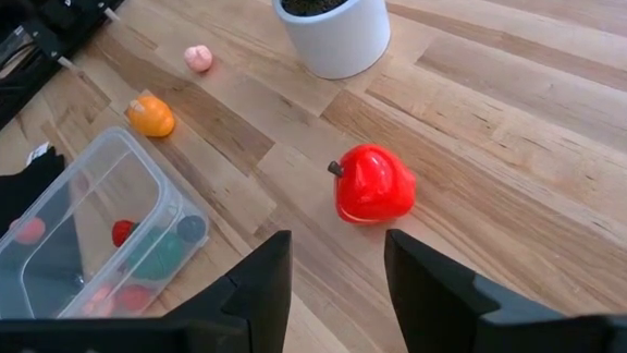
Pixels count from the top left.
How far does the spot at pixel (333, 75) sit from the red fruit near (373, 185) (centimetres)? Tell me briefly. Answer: Close to 15.5 centimeters.
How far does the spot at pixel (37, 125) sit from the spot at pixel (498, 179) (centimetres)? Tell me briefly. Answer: Close to 62.8 centimeters.
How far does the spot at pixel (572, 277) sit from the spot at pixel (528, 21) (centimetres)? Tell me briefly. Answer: Close to 21.6 centimeters.
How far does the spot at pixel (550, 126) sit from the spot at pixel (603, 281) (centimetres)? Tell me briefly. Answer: Close to 11.2 centimeters.
